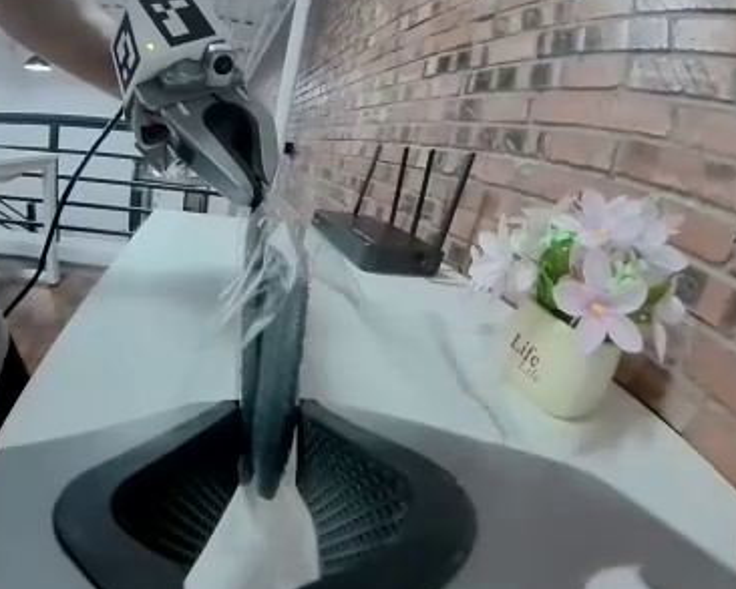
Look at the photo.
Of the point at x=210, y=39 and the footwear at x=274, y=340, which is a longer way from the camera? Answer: the point at x=210, y=39
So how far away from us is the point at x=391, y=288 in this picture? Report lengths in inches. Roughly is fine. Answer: 18 in
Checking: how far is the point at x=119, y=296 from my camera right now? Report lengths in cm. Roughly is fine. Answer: 23 cm
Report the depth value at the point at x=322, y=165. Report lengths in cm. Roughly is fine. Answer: 134 cm
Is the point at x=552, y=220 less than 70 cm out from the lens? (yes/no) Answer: yes
